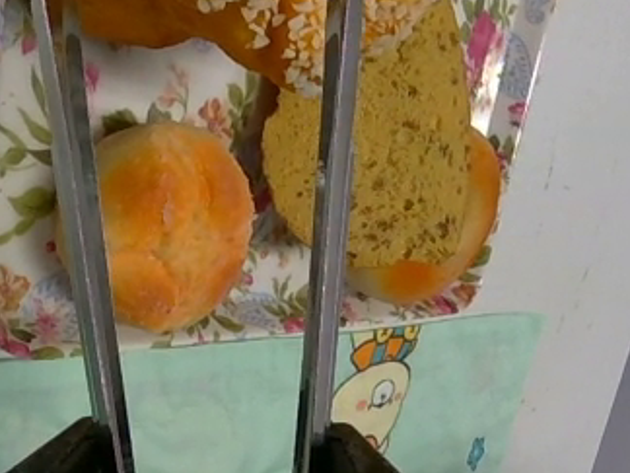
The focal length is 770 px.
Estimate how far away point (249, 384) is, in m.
0.330
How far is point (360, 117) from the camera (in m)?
0.272
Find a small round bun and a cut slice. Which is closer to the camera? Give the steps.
Small round bun: at (162, 224), depth ≈ 22.0 cm
Cut slice: at (391, 150), depth ≈ 27.6 cm
Depths: 22.0 < 27.6
Closer: small round bun
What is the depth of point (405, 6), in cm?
19.6
